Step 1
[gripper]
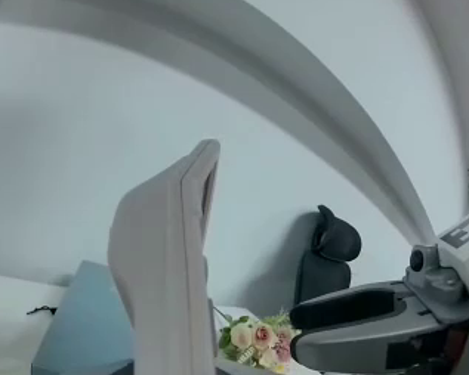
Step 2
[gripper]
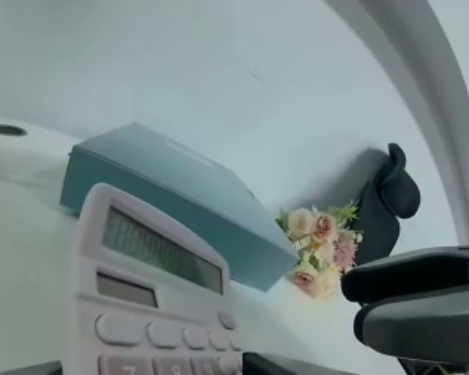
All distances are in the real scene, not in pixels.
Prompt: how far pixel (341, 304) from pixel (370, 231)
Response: 41.6 cm

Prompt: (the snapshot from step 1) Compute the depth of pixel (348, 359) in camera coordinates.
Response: 12.2 cm

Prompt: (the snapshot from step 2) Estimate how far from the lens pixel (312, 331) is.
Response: 23.3 cm

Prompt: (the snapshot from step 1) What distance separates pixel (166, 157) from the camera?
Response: 53.8 cm

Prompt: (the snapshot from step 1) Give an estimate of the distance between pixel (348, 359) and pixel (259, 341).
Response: 23.8 cm

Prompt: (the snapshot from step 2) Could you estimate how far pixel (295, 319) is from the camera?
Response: 23.3 cm

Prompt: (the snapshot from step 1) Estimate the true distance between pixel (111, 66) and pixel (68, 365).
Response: 57.7 cm

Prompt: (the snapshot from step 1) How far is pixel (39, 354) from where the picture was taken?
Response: 11.7 cm

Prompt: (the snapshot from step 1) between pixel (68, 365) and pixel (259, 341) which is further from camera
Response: Pixel (259, 341)

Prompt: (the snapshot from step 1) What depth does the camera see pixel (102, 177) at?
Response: 45.1 cm

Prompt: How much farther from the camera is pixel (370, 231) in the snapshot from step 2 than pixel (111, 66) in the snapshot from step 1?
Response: 23.8 cm

